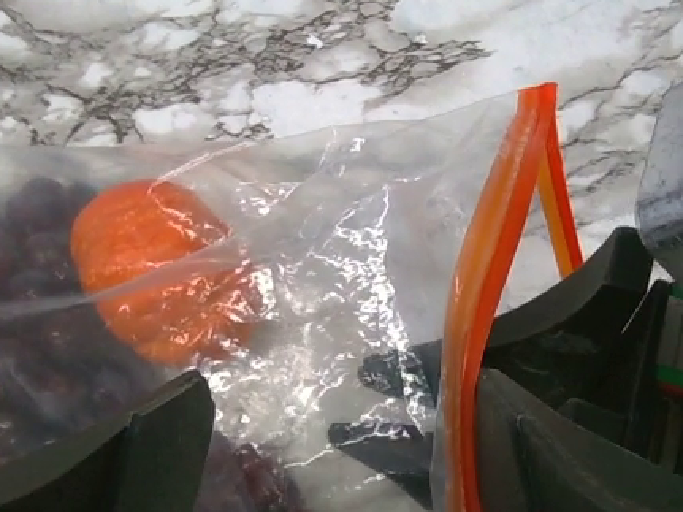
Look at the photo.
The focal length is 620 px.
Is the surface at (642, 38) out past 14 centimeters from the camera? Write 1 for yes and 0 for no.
1
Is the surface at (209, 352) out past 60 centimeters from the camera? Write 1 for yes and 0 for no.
0
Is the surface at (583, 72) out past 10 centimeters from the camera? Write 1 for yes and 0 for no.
1
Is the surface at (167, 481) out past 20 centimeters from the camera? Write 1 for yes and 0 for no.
0
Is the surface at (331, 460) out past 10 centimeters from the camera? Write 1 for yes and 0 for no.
1
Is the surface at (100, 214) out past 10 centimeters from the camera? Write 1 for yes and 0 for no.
1
